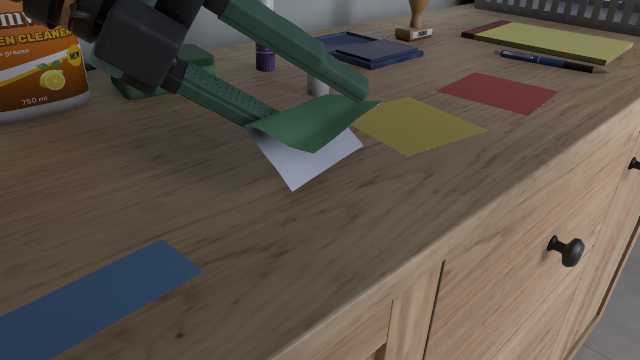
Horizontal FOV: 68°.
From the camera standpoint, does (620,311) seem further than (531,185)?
Yes

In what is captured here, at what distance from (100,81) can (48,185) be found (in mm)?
222

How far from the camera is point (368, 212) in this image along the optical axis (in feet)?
0.989

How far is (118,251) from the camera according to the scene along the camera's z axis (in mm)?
259

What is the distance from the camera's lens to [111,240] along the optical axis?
0.267 meters

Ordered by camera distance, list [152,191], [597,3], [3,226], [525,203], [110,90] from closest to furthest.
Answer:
[3,226] < [152,191] < [525,203] < [110,90] < [597,3]

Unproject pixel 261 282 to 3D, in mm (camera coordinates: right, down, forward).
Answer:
(-30, 52, 242)

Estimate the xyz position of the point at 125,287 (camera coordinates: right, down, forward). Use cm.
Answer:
(-9.7, 5.3, 23.5)

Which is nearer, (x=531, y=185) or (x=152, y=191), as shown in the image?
(x=152, y=191)

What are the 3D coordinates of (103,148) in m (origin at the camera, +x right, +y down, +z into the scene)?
(-0.168, -0.024, 0.367)

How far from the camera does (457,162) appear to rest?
1.203 ft

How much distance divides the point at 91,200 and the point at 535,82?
19.19 inches

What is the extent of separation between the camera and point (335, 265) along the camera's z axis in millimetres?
255

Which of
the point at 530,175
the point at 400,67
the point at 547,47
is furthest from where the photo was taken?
the point at 547,47

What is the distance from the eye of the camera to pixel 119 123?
1.343 ft

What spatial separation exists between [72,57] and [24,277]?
0.807 feet

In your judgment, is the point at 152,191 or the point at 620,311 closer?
the point at 152,191

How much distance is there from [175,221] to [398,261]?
13.4 cm

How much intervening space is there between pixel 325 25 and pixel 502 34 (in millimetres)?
278

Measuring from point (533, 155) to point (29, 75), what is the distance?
0.419 metres

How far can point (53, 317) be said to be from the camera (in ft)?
0.710

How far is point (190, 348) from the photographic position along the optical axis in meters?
0.204

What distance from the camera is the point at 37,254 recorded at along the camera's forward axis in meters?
0.255
